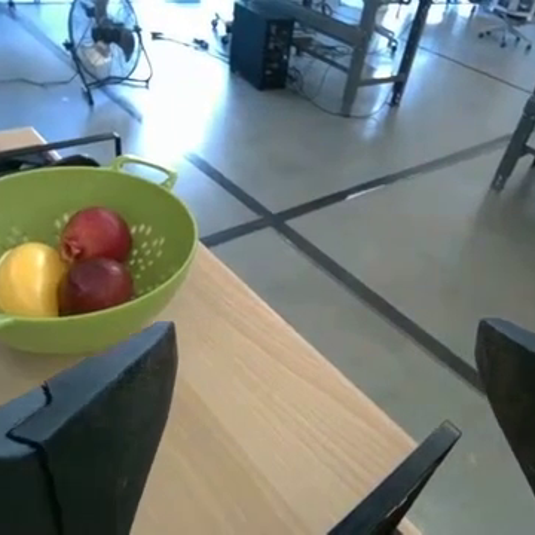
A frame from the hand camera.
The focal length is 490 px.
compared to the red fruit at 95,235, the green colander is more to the left in this shot.
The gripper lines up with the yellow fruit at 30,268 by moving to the left.
